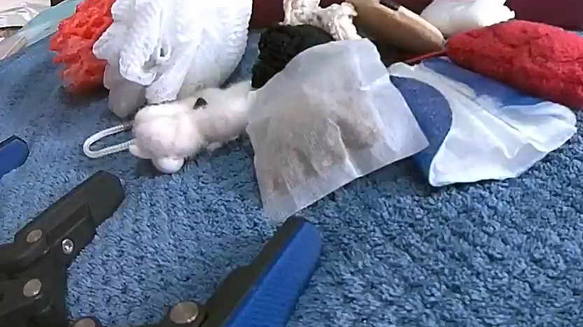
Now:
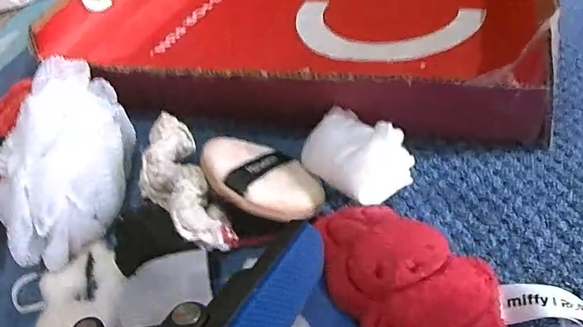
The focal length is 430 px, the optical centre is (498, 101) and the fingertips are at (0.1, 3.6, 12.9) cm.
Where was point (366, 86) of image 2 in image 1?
out of view
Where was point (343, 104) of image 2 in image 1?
out of view
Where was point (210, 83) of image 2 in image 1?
out of view
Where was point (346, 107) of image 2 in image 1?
out of view
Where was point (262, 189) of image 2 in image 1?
[407, 12]
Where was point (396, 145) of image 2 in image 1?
[502, 1]
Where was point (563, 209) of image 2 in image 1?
out of view
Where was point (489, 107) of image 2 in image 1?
out of view
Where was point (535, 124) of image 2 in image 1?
out of view
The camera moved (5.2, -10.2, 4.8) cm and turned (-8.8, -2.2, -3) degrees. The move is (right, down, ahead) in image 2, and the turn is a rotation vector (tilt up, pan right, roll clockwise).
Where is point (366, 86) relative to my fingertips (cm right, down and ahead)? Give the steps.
Match in image 1: out of view, so can't triangulate
Depth ≈ 16.4 cm
Right of the camera ≈ -5.2 cm
Down from the camera ≈ -0.6 cm
From the fingertips = (right, down, depth) - fingertips = (-5.2, -0.6, 16.4) - (0.1, 3.6, 12.9) = (-5.3, -4.2, 3.5) cm
Is that point where the fingertips would close? no
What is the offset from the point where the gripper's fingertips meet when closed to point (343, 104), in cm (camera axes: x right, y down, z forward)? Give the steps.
Match in image 1: out of view, so can't triangulate
Depth ≈ 17.4 cm
Right of the camera ≈ -6.6 cm
Down from the camera ≈ 0.1 cm
From the fingertips = (right, down, depth) - fingertips = (-6.6, 0.1, 17.4) - (0.1, 3.6, 12.9) = (-6.7, -3.5, 4.5) cm
Is that point where the fingertips would close? no
